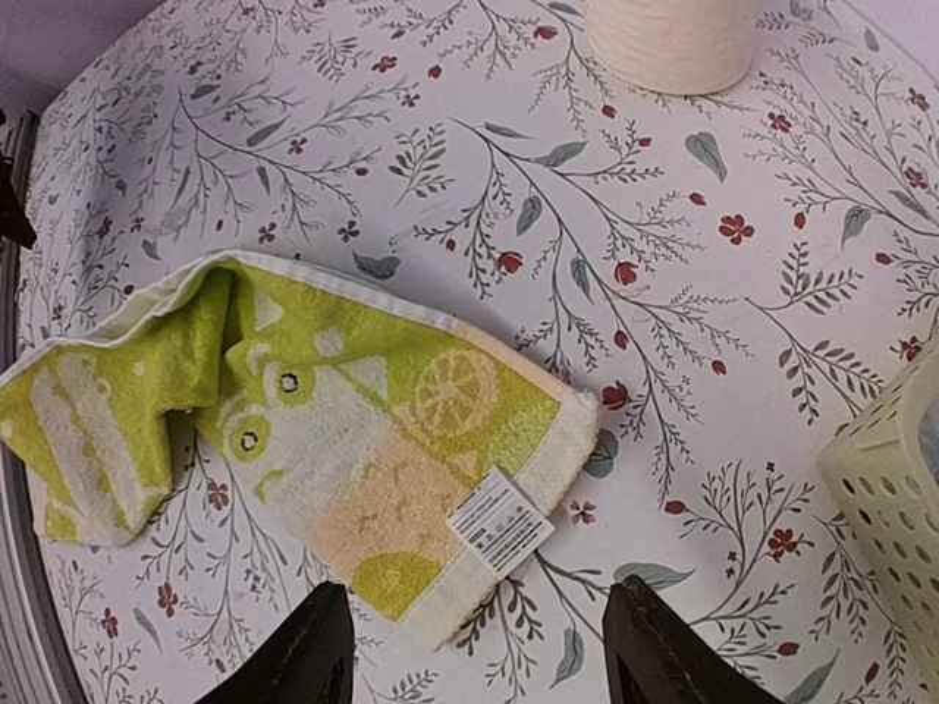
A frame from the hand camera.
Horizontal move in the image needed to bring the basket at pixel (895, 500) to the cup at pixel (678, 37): left.
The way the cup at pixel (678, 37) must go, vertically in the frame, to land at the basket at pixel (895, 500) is down.
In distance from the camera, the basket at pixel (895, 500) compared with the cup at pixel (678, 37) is closer.
